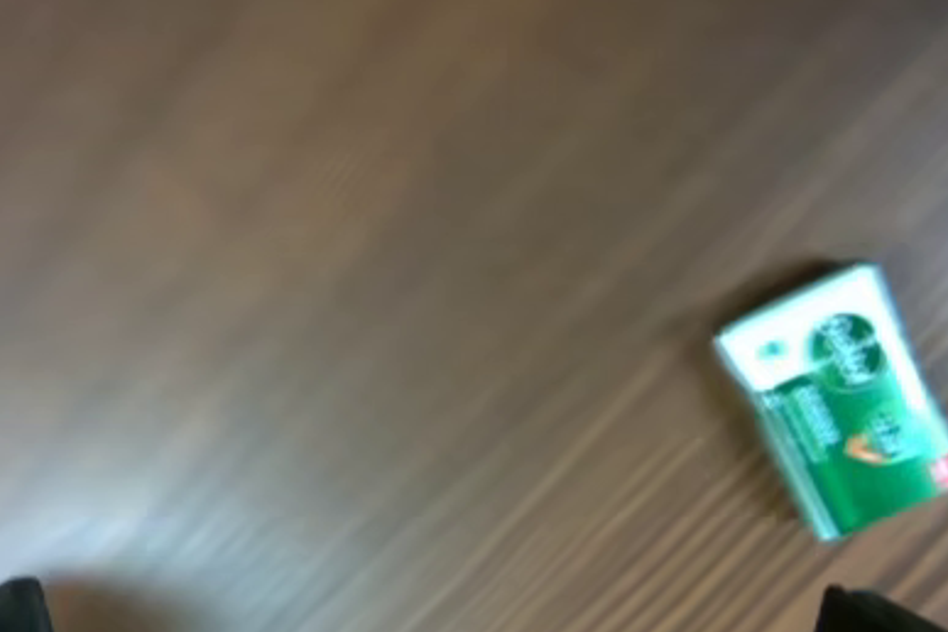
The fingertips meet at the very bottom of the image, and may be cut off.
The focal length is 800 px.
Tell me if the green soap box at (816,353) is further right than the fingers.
Yes

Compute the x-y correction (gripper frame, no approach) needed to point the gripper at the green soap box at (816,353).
Right by 127 mm, down by 53 mm

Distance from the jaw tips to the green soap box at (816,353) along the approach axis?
About 179 mm

